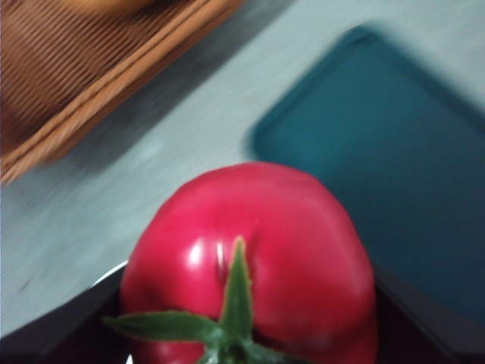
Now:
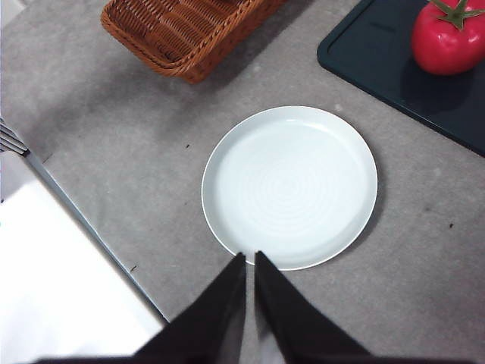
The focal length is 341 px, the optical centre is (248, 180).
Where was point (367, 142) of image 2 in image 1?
hidden
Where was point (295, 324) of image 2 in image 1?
on the gripper
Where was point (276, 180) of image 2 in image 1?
out of view
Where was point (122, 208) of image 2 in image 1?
out of view
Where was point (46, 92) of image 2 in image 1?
out of view
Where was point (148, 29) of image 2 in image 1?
out of view
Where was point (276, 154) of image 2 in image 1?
hidden
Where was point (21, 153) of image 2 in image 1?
out of view
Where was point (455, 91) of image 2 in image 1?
[432, 241]
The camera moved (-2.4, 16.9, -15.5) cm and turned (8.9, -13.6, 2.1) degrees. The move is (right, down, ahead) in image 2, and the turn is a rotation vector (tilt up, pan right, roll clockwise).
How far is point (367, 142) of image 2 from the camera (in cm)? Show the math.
Same point in image 1: hidden, so can't triangulate
Depth by eye ~ 37.0 cm
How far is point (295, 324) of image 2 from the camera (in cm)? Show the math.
Same point in image 1: it moves with the camera, so can't triangulate
Depth by eye ~ 7.6 cm
